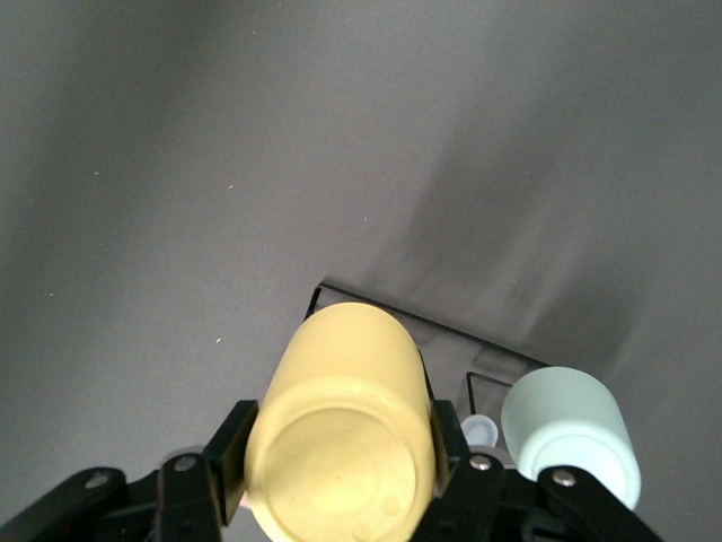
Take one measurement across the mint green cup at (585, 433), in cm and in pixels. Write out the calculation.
Real size ≈ 7.6 cm
Opposite edges: (502, 410), (631, 447)
Size in the image = √((631 − 502)² + (447 − 410)²) = 134 px
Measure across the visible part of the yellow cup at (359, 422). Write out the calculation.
Real size ≈ 5.5 cm
Opposite edges: (254, 422), (429, 422)
Size in the image = 429 − 254 = 175 px
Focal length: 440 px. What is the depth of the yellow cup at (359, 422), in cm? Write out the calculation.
Depth = focal length × real size / size in the image = 440 × 5.5 / 175 = 13.8 cm
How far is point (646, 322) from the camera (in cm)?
35.8
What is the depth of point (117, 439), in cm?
39.2
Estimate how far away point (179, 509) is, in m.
0.09
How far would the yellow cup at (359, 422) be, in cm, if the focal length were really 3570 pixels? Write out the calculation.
Depth = focal length × real size / size in the image = 3570 × 5.5 / 175 = 112.2 cm
